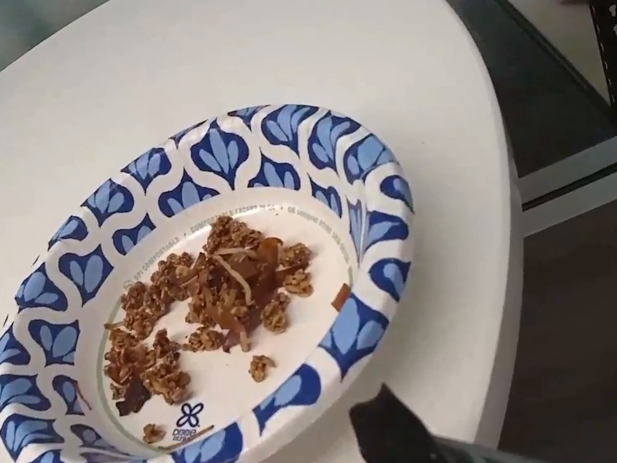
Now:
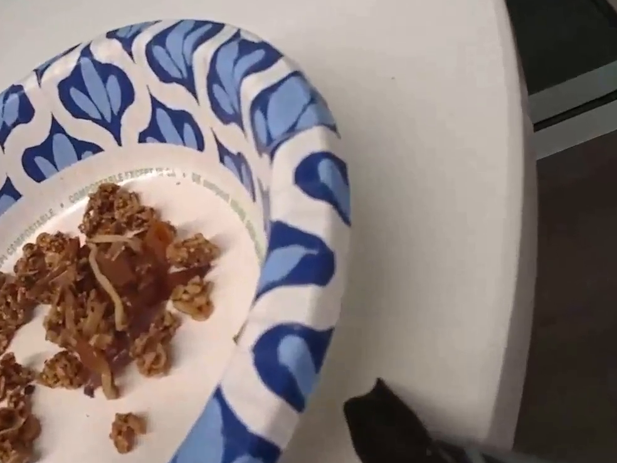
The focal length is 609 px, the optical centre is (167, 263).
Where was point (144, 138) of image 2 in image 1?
[252, 184]
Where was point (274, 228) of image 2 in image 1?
[369, 217]
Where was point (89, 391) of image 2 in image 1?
[227, 349]
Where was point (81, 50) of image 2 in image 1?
[210, 124]
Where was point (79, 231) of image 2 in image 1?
[203, 249]
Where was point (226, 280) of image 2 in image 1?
[320, 271]
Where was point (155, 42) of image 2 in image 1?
[269, 118]
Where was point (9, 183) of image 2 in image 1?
[147, 217]
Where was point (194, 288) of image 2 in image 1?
[300, 276]
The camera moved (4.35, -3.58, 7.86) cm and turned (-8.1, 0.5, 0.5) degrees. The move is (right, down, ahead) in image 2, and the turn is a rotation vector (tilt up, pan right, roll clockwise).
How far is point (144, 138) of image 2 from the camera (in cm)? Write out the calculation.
In image 1: (252, 184)
Lens distortion: small
Without the rotation = (252, 184) rotated by (8.1, -0.5, -0.5) degrees = (248, 94)
Disparity in x = 248 - 144 = 104 px
Pixels from centre = 248 - 167 = 81 px
Depth = (focal length · move right - pixels from centre · move ahead) / disparity = (609 · 4.35 - 81 · 7.86) / 104 = (2649.15 - 636.66) / 104 = 2012.49 / 104 = 19.4 cm
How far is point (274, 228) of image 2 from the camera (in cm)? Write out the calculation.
In image 1: (369, 217)
Lens distortion: small
Without the rotation = (369, 217) rotated by (8.1, -0.5, -0.5) degrees = (367, 127)
Disparity in y = 127 - 228 = -101 px
Pixels from centre = 127 - 263 = -136 px
Depth = (focal length · move down - pixels from centre · move ahead) / disparity = (609 · (-3.58) - (-136) · 7.86) / (-101) = (-2180.22 - (-1068.96)) / (-101) = -1111.26 / (-101) = 11.0 cm
